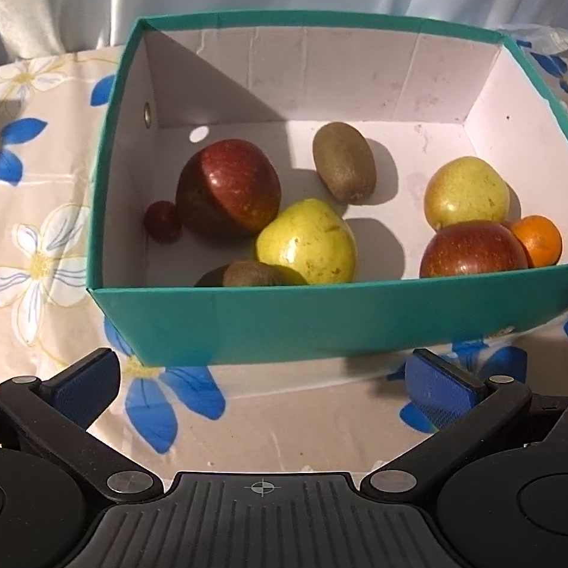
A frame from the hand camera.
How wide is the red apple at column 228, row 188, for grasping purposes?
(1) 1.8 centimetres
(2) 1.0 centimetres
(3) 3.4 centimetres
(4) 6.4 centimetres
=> 4
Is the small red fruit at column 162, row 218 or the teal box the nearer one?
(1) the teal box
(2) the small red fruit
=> 2
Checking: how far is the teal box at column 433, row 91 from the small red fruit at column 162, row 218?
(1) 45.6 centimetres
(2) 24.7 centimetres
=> 2
